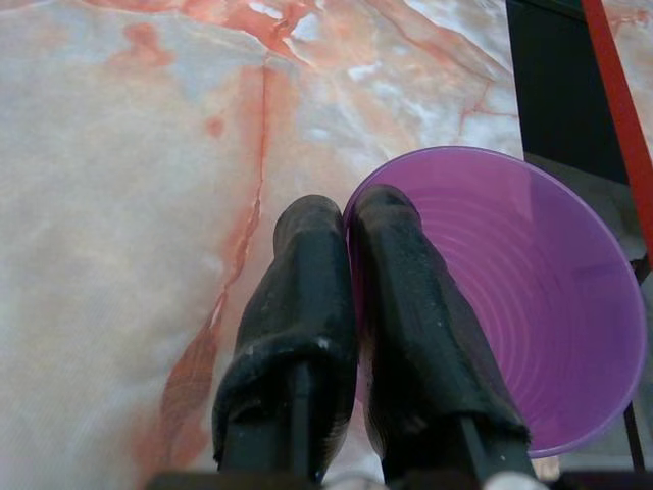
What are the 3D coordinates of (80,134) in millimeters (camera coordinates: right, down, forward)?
(-119, -53, 203)

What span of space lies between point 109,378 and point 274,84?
18.5 centimetres

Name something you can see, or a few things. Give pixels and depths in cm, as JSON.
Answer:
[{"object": "purple cup", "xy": [531, 307], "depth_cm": 13.1}]

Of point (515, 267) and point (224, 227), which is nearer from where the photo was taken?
point (515, 267)

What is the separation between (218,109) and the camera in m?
0.231

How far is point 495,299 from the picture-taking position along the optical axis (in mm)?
139

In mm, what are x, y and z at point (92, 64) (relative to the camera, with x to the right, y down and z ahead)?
(-128, -98, 230)

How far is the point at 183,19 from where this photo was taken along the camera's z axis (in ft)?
0.876

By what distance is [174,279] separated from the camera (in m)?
0.174

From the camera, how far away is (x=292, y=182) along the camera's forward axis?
8.47 inches

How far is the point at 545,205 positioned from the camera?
12.5 cm

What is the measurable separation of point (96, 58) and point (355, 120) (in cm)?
15.2

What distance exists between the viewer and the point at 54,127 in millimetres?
202

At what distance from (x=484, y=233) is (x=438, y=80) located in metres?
0.198

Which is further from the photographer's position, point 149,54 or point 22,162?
point 149,54

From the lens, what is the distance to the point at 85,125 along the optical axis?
207 mm

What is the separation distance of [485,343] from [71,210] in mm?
180

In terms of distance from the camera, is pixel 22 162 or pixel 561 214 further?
pixel 22 162
